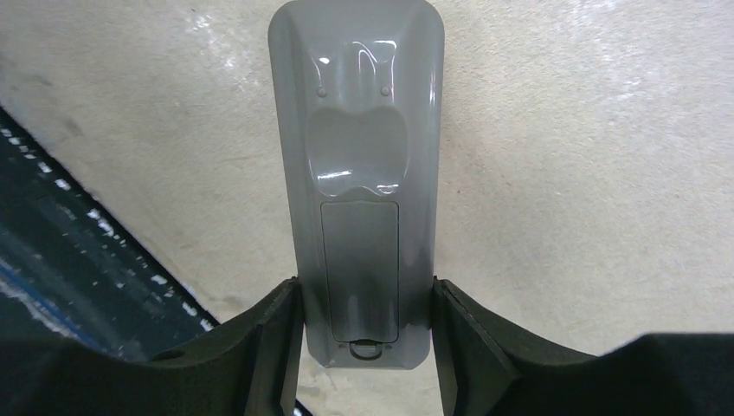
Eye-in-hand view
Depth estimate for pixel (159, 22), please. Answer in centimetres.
Approximately 14 cm
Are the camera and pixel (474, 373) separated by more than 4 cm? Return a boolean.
True
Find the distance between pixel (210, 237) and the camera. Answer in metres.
Approximately 0.17 m
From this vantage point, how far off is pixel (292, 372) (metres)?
Approximately 0.12 m
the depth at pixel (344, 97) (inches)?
Approximately 4 in
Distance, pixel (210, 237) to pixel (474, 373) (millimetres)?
Approximately 130 mm
